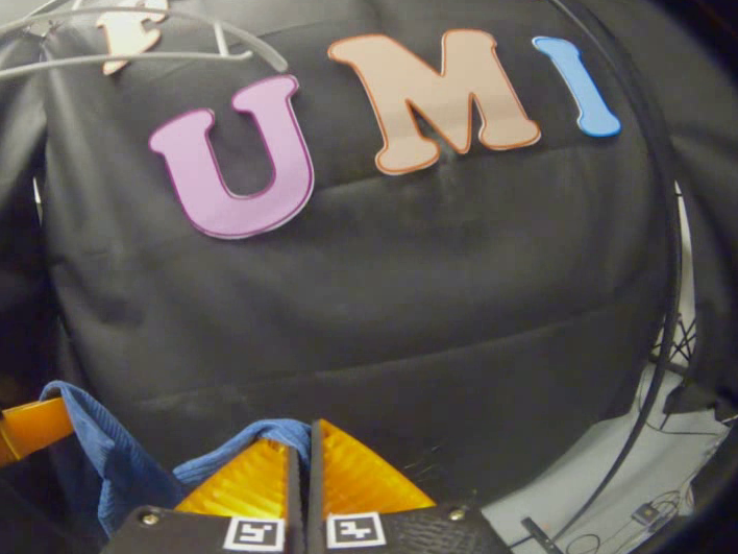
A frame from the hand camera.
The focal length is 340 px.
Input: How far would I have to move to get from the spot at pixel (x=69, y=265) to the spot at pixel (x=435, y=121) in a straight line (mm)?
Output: 721
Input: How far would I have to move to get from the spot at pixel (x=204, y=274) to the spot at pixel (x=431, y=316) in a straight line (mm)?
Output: 382
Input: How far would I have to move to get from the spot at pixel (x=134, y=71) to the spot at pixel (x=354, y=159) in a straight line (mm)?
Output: 530
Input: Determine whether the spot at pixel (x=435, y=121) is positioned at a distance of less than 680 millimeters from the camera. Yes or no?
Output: yes
